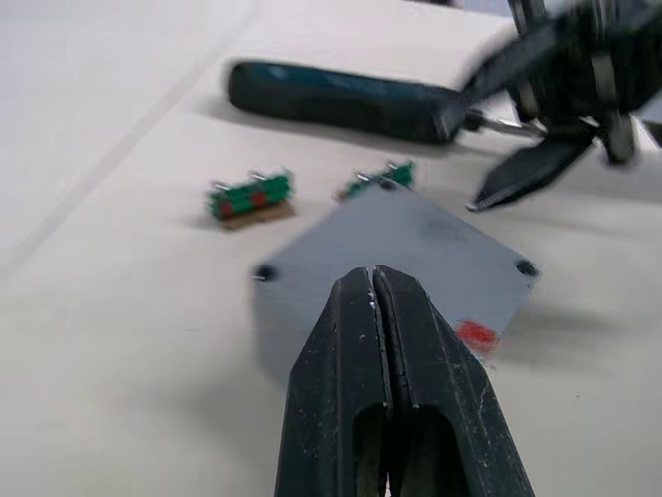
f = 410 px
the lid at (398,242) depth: 15 cm
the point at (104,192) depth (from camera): 23 cm
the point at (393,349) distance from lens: 7 cm
